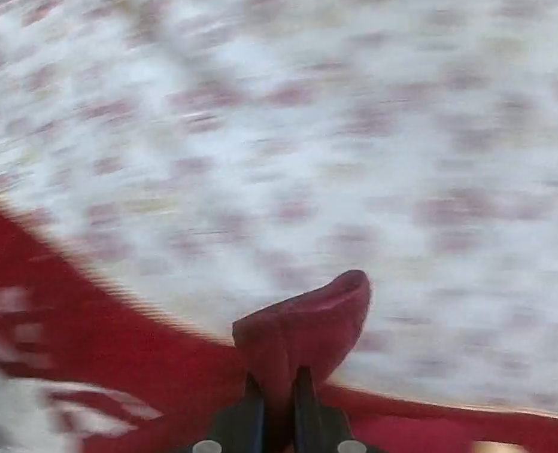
Q1. Work out which of the point at 176,72 and the point at 103,415 is closer to the camera.
A1. the point at 103,415

Q2. Tell me the distance from the camera to the point at 464,319.
A2. 12.3 inches

Q3. Is the point at 109,145 more than 17 inches from where the picture was taken?
A3. no

Q4. I'd like to know the distance between the point at 109,145 and the point at 176,72.
A4. 3.7 inches

Q5. The point at 482,325 is how far from the point at 103,415?
A5. 13.9 inches

Q6. depth from camera for the point at 470,84
A6. 11.6 inches

Q7. From where this photo was taken, how far away is the point at 482,325?
A7. 12.2 inches

